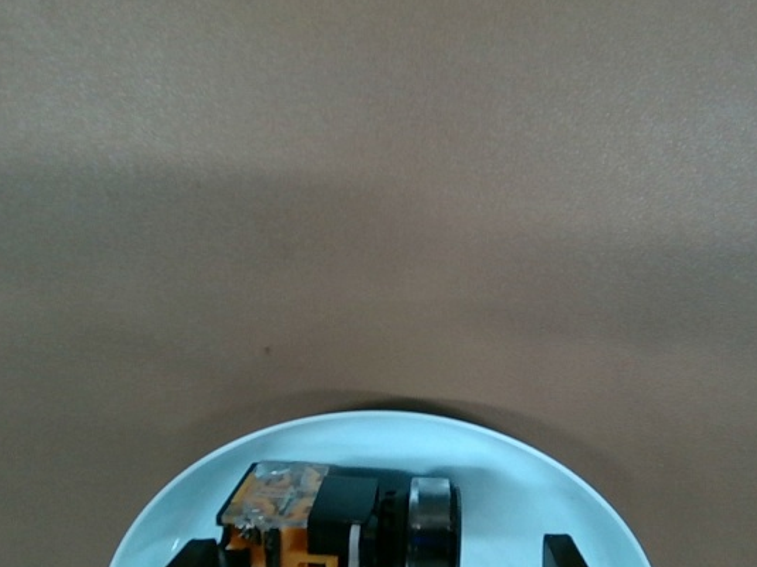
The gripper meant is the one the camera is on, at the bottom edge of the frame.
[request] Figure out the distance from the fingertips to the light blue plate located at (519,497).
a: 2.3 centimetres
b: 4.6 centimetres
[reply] b
